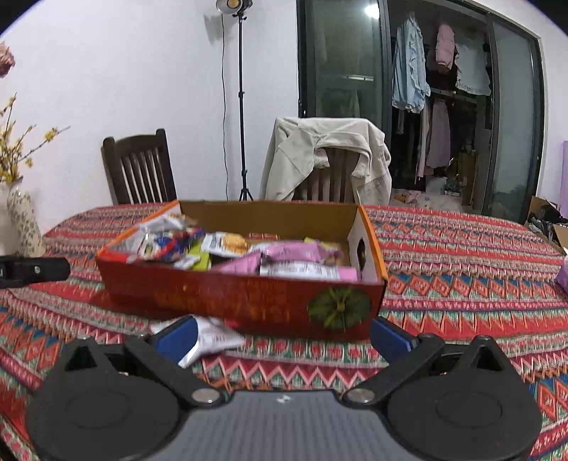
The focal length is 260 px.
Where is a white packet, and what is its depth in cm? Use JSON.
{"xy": [322, 269], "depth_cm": 27.5}
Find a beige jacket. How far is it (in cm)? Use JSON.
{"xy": [298, 141], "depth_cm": 106.9}
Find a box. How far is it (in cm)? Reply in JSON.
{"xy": [261, 304], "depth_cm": 24.4}
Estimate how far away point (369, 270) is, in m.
0.273
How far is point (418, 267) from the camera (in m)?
0.363
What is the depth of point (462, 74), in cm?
178.5
